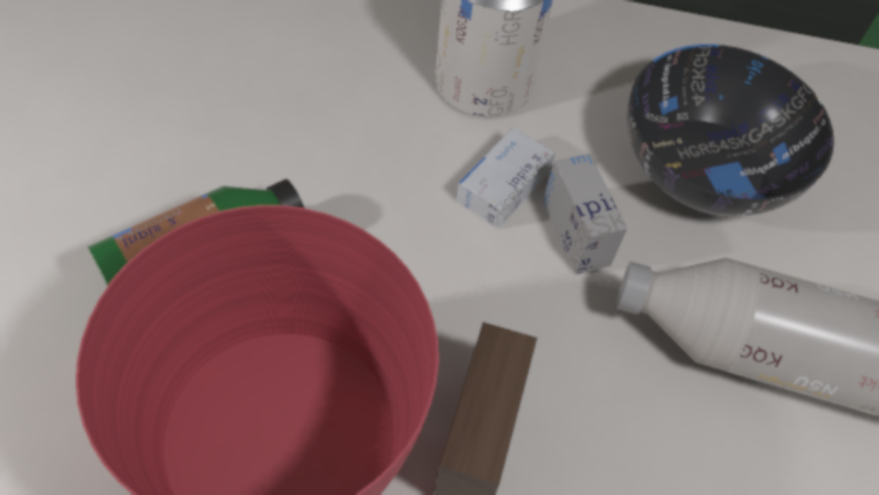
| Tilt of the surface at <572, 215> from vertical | 1° |
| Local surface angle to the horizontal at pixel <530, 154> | 0° |
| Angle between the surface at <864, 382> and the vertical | 28° |
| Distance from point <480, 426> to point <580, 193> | 0.18 m |
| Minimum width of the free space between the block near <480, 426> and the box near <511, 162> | 0.10 m |
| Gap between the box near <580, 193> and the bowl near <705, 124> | 0.03 m |
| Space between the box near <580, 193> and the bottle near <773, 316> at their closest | 0.02 m |
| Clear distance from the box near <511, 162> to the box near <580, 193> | 0.01 m |
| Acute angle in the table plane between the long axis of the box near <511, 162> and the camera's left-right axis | 53° |
